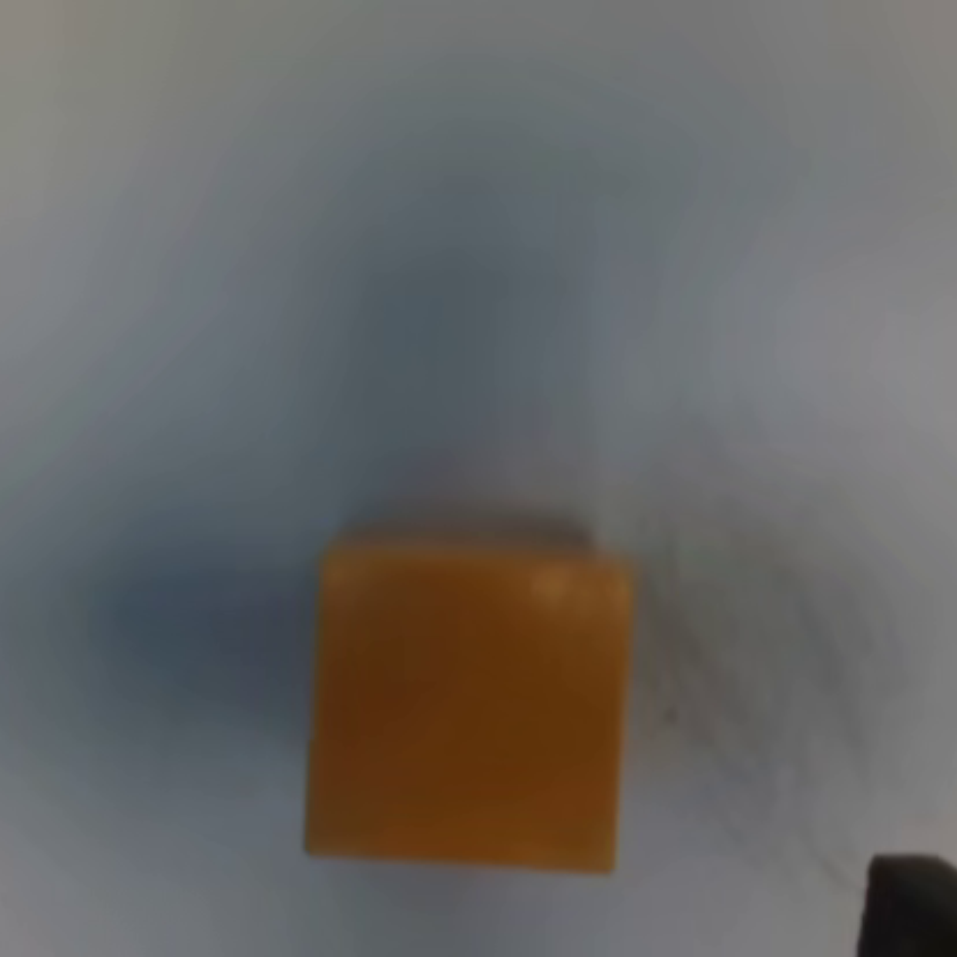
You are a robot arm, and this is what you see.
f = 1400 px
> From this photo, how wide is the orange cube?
Around 0.043 m across.
